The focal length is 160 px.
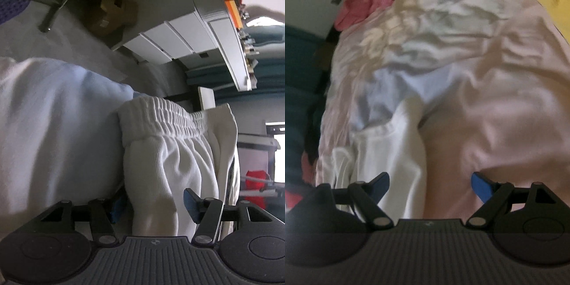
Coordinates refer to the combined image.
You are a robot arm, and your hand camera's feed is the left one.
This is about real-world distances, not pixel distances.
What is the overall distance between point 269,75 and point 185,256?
201.9 cm

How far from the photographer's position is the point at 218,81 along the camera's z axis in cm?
163.1

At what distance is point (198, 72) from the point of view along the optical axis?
1773 mm

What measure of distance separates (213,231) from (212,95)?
1387 mm

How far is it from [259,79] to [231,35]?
1004 mm

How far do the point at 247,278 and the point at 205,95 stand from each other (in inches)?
48.52

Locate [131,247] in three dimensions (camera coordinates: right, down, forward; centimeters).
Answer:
(-0.5, 4.0, 5.4)

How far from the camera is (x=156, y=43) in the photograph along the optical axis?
0.904 metres

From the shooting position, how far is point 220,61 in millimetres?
1569

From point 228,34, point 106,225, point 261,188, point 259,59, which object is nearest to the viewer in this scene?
point 106,225

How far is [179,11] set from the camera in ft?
2.147

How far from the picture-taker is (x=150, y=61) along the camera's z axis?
1.119 meters

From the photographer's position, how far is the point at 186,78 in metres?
1.899

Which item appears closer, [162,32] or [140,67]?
[162,32]

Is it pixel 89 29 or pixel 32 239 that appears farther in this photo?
pixel 89 29

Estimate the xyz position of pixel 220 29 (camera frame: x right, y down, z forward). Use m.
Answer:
(0.432, -0.667, 0.704)

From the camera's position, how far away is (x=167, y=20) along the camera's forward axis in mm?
700
